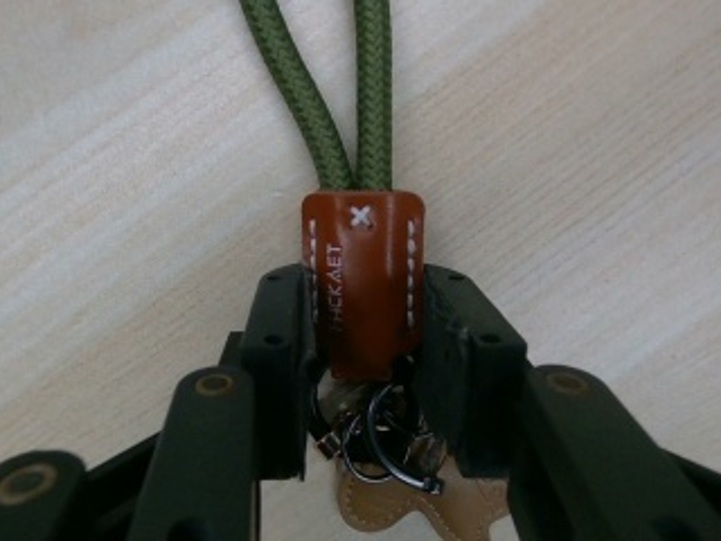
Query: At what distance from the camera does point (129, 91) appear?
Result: 10.2 cm
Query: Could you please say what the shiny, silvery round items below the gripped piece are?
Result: Metal key rings
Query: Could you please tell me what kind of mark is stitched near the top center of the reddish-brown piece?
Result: It has a small white X-shaped stitch.
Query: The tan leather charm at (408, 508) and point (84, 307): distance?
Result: 8.4 cm
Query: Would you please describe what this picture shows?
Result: A black robotic gripper is holding the brown leather part of a keychain with a green braided cord, above a light wood-grain surface.
